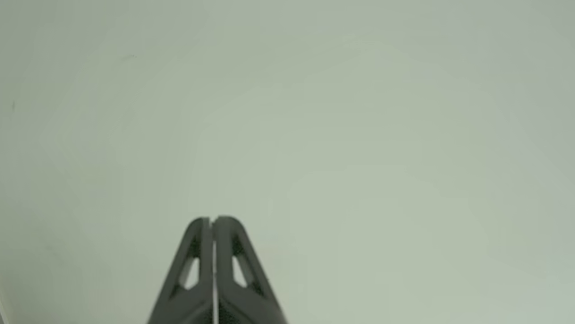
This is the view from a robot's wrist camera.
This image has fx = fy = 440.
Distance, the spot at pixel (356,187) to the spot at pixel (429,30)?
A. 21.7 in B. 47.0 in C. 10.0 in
C
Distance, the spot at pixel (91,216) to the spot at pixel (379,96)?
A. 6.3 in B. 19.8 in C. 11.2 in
B
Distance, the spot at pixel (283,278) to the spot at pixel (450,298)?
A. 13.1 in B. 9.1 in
A
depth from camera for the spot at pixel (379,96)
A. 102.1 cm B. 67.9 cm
B
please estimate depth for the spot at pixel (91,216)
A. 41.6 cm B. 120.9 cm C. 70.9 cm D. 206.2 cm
C
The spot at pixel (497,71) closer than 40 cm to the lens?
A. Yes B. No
B
